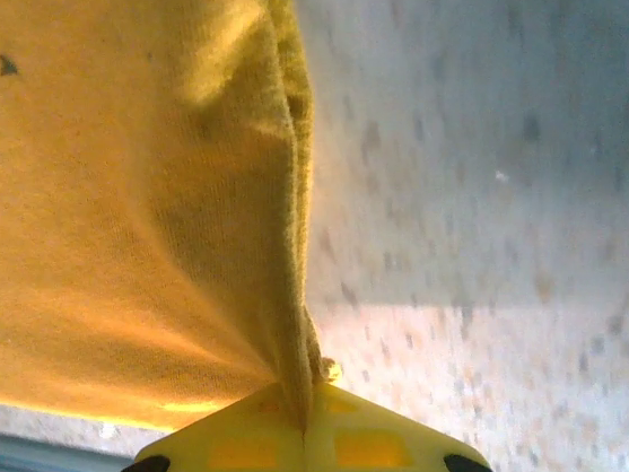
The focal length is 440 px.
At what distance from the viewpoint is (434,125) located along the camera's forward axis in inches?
2.98

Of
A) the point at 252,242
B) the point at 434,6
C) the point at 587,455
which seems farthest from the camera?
the point at 587,455

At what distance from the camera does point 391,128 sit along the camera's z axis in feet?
0.255

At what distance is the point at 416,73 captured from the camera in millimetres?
71

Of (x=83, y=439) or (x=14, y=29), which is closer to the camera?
(x=14, y=29)

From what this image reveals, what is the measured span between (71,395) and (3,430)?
16.1 cm

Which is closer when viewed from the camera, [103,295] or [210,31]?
[210,31]

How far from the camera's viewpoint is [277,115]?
76 millimetres

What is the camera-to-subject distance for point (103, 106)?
82 millimetres

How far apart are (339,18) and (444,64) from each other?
18mm

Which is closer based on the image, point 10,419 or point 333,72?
point 333,72

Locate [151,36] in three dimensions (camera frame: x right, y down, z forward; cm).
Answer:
(-2.7, -3.3, 7.2)

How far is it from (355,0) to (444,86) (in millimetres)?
19

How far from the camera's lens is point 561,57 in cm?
6.5

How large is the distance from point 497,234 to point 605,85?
0.098 ft

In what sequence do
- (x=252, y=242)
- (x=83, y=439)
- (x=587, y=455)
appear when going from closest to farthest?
(x=252, y=242) < (x=587, y=455) < (x=83, y=439)

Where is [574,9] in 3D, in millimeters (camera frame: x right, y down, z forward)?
(35, -31, 61)

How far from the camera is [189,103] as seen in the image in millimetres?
76

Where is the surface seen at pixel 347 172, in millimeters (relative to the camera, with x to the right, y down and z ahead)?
(6, -12, 85)

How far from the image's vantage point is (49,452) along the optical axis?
0.245 metres

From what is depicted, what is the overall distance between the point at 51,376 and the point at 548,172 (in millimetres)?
144

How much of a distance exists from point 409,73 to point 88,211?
73 millimetres

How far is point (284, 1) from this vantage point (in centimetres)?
6.9
